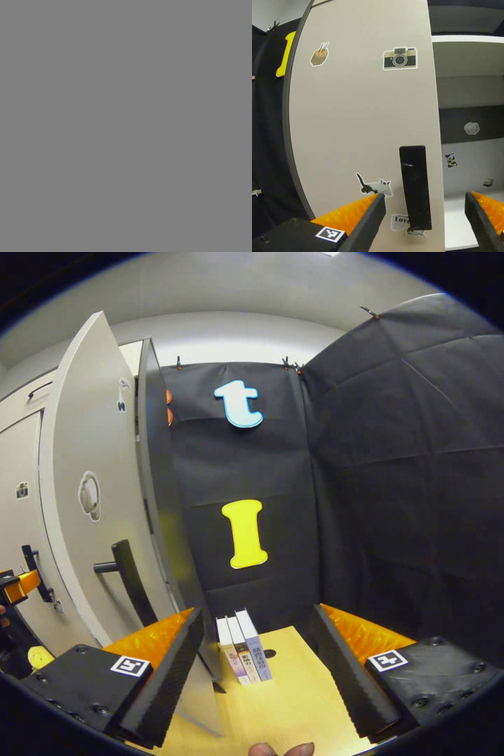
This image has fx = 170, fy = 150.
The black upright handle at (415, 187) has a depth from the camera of 18.7 cm.
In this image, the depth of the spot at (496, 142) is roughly 44.7 cm.
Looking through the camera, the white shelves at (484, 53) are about 26.1 cm away.
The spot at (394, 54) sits 22.2 cm from the camera.
